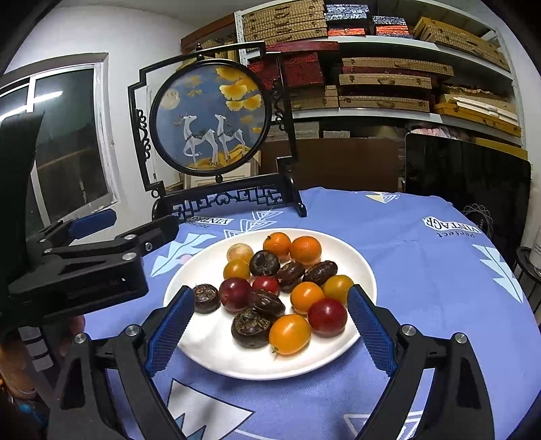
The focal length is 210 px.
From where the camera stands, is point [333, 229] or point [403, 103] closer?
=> point [333, 229]
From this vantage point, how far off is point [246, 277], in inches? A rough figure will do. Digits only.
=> 10
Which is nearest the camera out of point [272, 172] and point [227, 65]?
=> point [227, 65]
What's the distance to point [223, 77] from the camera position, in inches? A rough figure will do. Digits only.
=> 15
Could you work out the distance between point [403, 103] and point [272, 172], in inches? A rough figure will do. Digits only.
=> 35
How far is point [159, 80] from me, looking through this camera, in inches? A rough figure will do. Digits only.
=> 44
